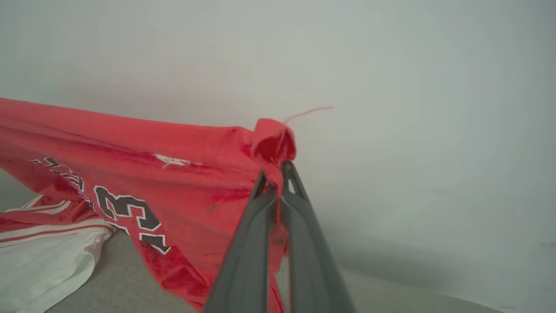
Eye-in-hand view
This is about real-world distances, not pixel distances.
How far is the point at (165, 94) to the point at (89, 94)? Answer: ~136 millimetres.
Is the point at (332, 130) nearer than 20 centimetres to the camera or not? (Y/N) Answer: N.
